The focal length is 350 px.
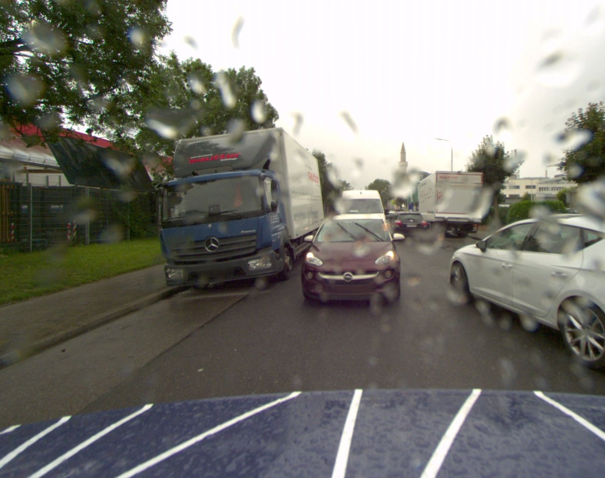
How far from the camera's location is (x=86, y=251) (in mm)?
15068

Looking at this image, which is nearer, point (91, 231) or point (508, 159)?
point (91, 231)

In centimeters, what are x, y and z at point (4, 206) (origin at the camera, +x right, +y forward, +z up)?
(-970, 1345, 117)

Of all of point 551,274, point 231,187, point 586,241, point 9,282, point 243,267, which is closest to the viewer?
point 586,241

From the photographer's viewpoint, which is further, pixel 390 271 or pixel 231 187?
pixel 231 187

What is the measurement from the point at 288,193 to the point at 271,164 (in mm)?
795

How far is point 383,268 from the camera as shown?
575 cm

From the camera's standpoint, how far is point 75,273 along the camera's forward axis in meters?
10.7

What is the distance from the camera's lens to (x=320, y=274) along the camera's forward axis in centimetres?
569

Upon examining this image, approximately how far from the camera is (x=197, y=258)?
23.3 feet

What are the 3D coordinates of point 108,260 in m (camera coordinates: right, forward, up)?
(-6.20, 12.88, -0.67)

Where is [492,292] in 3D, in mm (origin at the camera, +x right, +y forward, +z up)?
(2552, 4385, -727)

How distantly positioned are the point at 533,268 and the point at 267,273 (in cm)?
483

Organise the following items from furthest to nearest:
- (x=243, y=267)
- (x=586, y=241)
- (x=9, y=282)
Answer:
1. (x=9, y=282)
2. (x=243, y=267)
3. (x=586, y=241)

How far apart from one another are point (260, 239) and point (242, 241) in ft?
1.11

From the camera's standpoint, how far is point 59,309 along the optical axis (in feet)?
24.8

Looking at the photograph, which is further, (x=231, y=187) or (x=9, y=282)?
(x=9, y=282)

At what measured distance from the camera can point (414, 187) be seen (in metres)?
52.4

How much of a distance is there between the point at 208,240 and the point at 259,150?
7.29 feet

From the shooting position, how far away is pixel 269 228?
7.31 metres

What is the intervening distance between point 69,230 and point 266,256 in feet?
41.0

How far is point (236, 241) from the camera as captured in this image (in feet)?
23.2

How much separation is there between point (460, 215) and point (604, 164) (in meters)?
6.80
